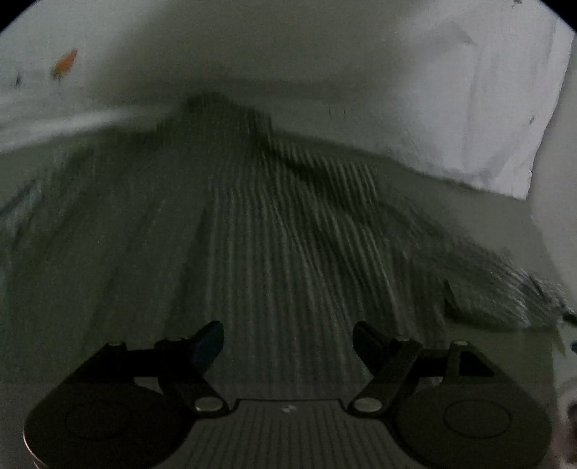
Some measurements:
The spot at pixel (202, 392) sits 6.5 cm from the camera.
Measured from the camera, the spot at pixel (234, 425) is 5.3 cm away.
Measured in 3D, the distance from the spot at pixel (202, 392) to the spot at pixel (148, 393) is 1.6 cm.
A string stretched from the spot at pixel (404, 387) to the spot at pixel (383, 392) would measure 0.9 cm.
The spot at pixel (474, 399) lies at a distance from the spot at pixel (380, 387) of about 2.8 cm.
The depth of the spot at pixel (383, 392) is 6.4 cm.
